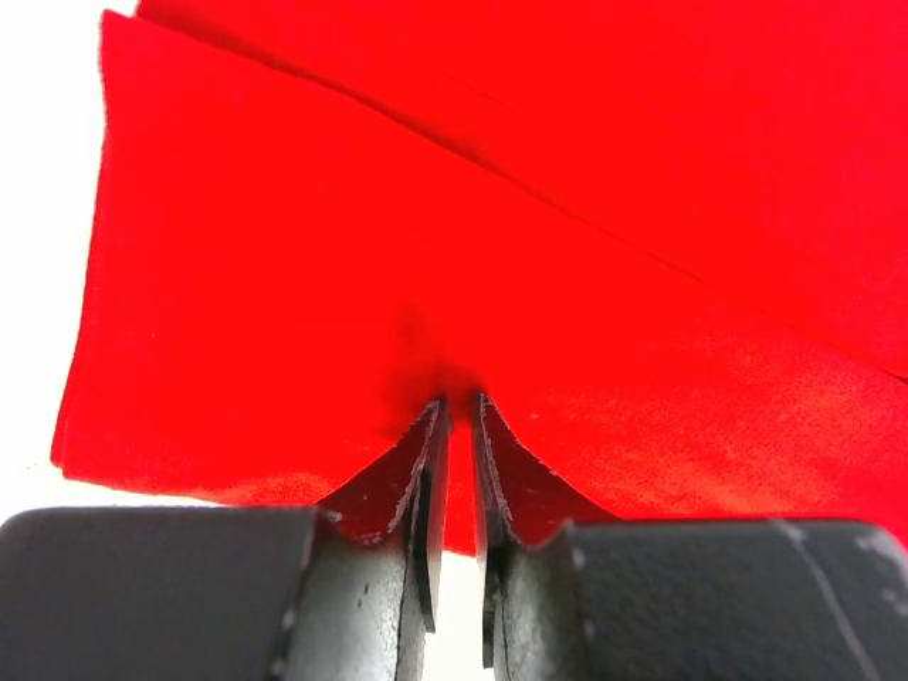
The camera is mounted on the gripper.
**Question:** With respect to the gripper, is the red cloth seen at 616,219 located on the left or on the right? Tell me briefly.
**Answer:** Right.

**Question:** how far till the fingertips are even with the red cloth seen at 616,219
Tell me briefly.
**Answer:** Around 30 millimeters to go.

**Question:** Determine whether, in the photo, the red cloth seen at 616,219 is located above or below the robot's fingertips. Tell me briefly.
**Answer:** In the photo, the red cloth seen at 616,219 is above the robot's fingertips.

